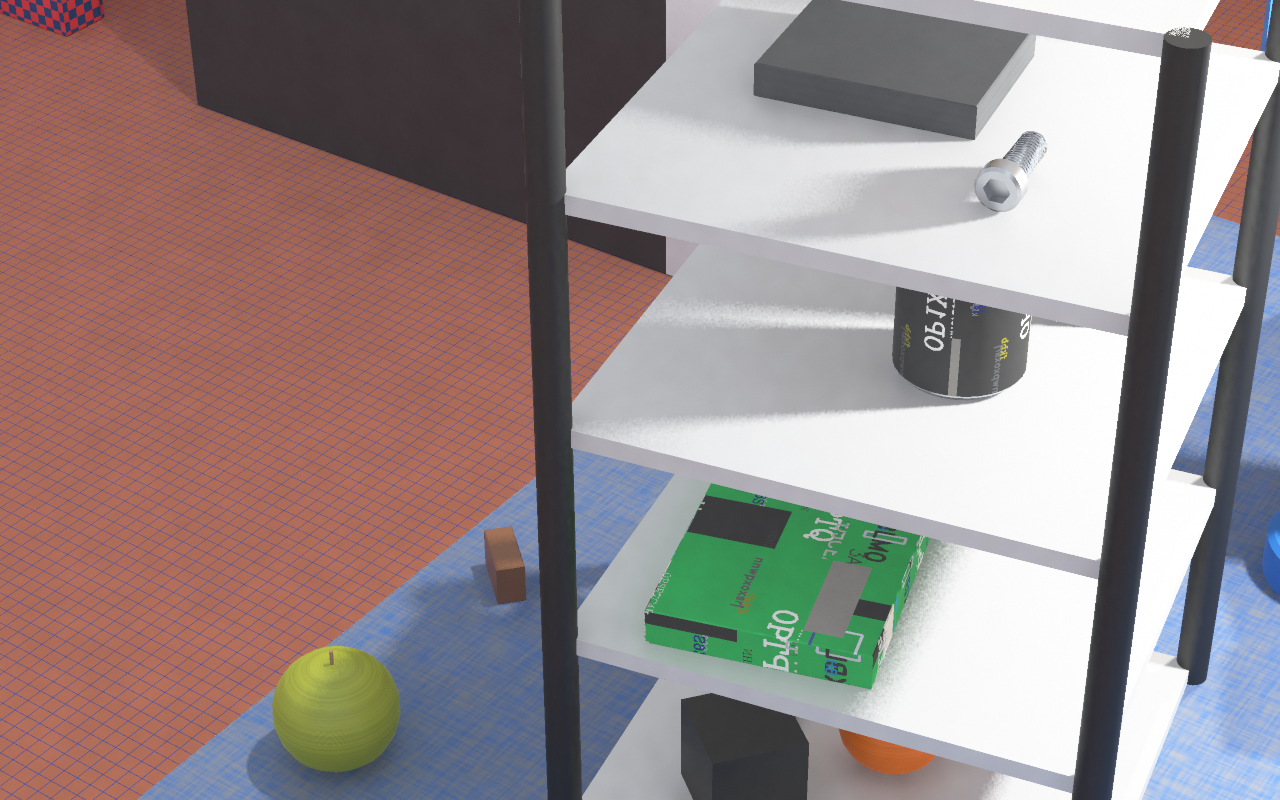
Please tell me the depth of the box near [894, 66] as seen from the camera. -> About 1.36 meters.
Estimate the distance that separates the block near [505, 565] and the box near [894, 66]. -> About 0.51 meters.
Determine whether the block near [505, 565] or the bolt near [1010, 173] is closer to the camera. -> The bolt.
